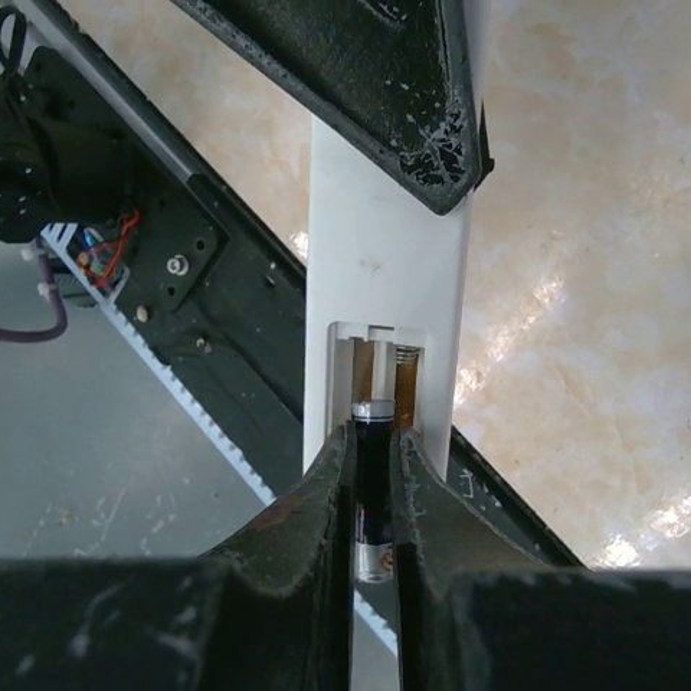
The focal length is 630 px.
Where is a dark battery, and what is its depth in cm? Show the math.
Pixel: (373, 411)
Opposite edges: (373, 400), (373, 582)
Apparent span = 582 - 400 = 182 px
True span ≈ 4.0 cm
Distance from the camera = focal length × true span / apparent span = 630 × 4.0 / 182 = 13.8 cm
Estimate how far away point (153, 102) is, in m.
0.401
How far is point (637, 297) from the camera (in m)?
0.301
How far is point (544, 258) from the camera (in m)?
0.316
